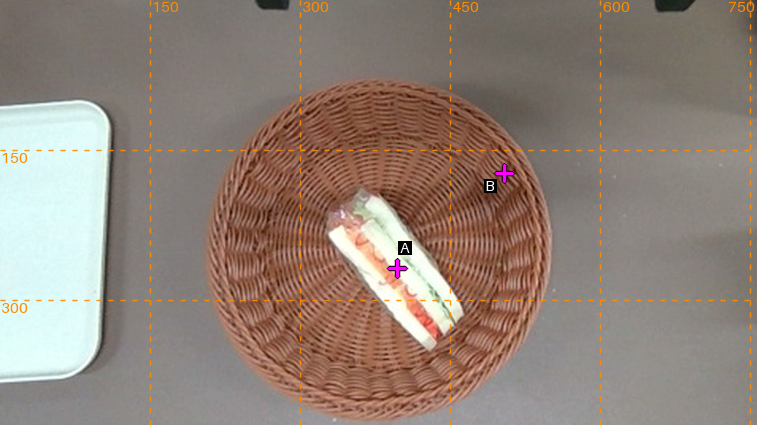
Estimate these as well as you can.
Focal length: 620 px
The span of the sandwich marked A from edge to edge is 5.1 centimetres.
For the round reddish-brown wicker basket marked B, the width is 29.1 centimetres.
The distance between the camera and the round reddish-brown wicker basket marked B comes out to 55.5 centimetres.
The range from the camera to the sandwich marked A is 47.5 centimetres.
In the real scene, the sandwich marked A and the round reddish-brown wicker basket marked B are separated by 14.4 centimetres, point to point.
